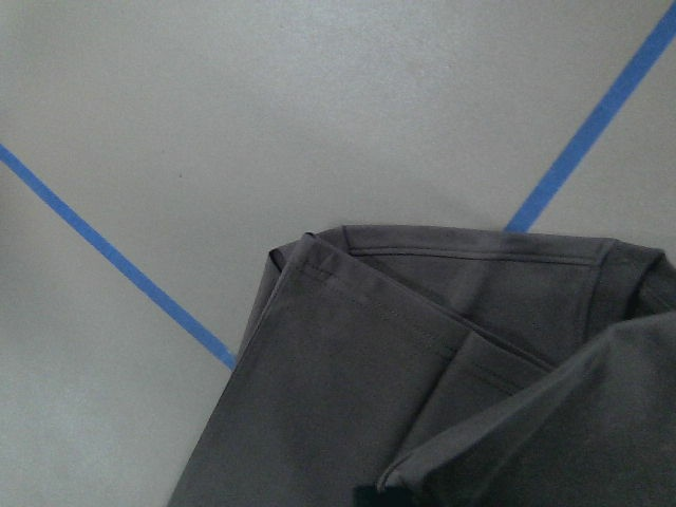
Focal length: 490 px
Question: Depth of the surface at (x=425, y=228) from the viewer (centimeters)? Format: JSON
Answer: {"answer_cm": 26.1}

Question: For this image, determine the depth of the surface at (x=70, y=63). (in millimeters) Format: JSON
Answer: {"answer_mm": 343}

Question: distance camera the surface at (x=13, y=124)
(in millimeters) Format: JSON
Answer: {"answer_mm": 360}

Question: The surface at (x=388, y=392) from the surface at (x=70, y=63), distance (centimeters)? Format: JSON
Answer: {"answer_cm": 31.1}

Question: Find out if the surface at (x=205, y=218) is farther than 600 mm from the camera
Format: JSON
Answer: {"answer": false}

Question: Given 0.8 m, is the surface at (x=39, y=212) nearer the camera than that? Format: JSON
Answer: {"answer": true}

